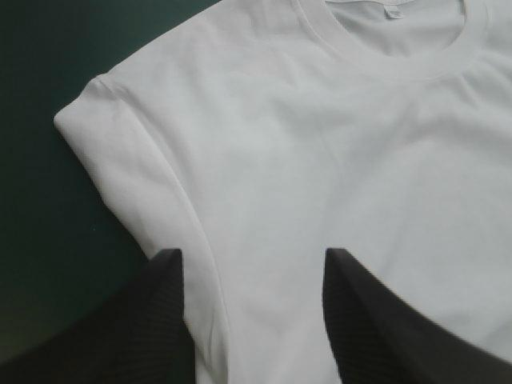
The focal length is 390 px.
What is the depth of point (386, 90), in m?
0.31
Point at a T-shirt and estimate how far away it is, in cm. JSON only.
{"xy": [276, 132], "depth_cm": 28.2}
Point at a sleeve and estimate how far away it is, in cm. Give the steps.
Location: (104, 130)
Endpoints: (96, 188), (159, 148)
Size in pixels = √((159 - 96)² + (188 - 148)²) = 75 px
True size ≈ 4.5 cm
Distance = focal length · true size / size in pixels = 390 · 4.5 / 75 = 23.4 cm
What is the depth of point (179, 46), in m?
0.29
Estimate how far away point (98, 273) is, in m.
0.25
